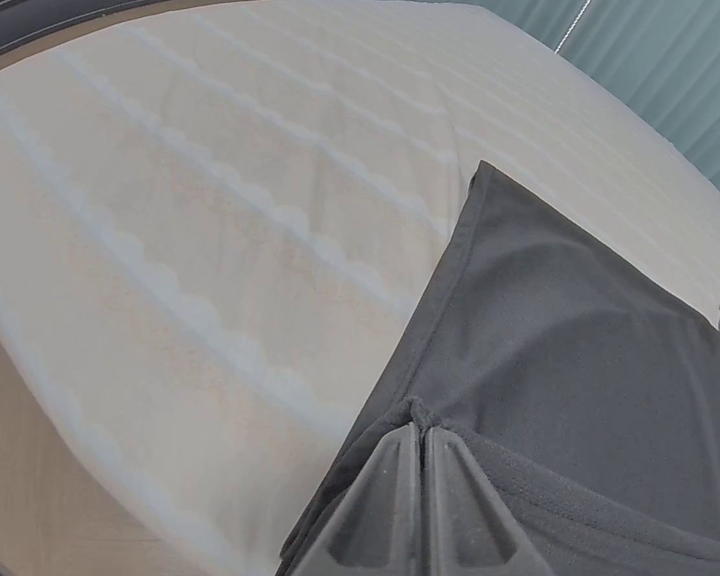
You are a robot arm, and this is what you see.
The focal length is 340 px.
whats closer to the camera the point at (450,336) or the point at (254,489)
the point at (254,489)

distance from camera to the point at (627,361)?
0.207 metres

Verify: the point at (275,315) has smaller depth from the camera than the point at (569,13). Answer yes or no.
yes

